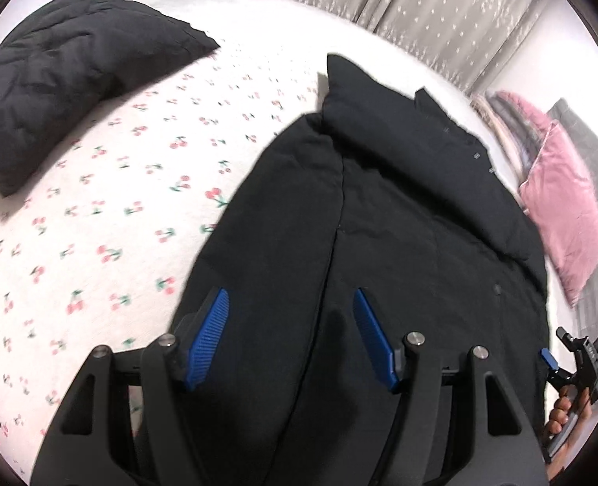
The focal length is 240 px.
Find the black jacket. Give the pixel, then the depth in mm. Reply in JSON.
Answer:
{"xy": [378, 239], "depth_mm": 178}

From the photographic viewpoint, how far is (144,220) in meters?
0.131

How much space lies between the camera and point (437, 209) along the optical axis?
225 mm

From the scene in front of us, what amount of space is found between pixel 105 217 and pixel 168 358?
11.5cm

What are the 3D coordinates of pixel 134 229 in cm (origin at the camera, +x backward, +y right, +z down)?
(-12.6, -10.2, -0.8)

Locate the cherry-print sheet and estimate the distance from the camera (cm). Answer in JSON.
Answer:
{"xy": [123, 173], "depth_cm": 13.7}

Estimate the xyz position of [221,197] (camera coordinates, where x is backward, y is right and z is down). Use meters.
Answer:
(-0.158, -0.053, -0.031)

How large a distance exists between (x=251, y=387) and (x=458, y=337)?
0.607 feet

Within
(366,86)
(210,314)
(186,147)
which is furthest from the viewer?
(366,86)

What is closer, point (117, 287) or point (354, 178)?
point (117, 287)

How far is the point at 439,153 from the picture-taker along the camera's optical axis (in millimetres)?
263

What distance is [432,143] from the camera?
10.55 inches

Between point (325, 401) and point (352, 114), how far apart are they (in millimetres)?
244

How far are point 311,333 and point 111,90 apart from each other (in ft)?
0.879

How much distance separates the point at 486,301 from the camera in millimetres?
215

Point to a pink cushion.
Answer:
(567, 228)

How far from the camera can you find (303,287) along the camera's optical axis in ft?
0.478

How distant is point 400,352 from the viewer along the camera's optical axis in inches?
2.82

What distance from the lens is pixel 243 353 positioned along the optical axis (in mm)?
118

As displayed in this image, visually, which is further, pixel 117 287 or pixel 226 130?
pixel 226 130
